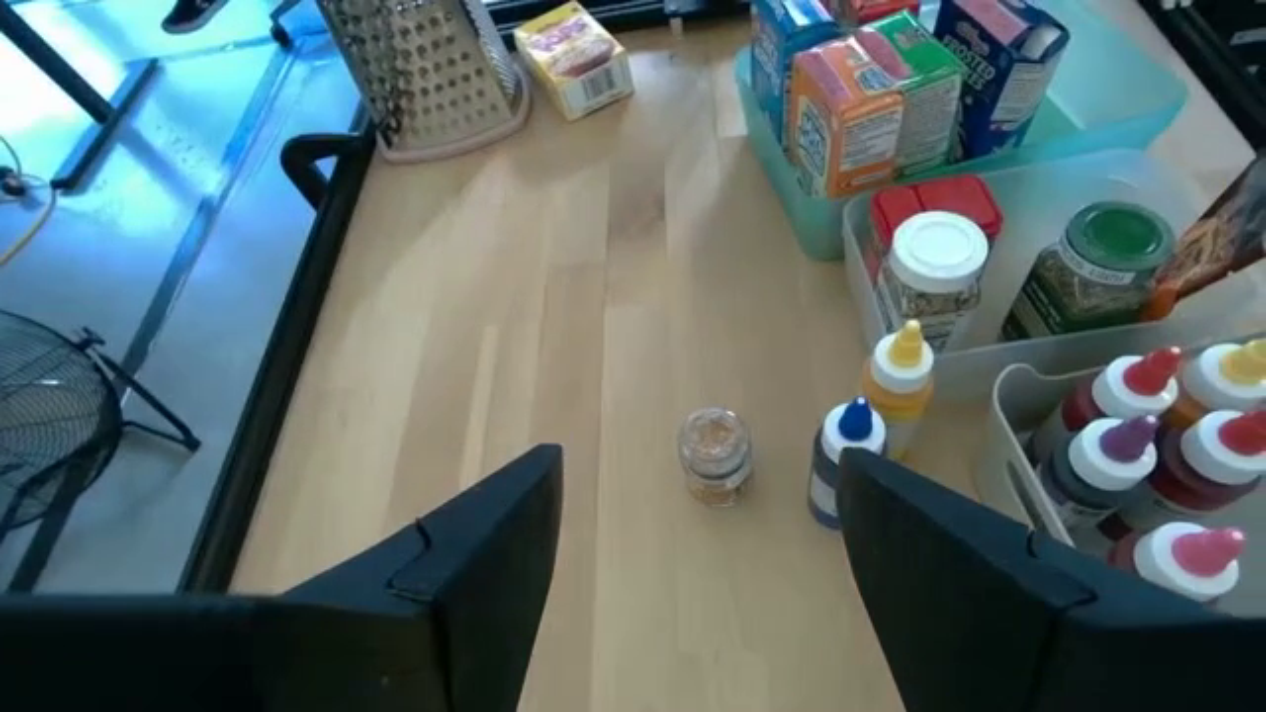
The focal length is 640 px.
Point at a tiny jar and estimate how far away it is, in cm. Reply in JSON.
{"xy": [715, 442], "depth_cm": 34.1}
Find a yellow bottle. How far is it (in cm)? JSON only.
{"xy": [899, 364], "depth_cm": 30.2}
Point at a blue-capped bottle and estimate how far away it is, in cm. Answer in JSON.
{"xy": [851, 428], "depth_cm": 28.3}
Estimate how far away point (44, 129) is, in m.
2.49
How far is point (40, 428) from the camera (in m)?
1.36
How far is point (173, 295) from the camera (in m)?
1.90
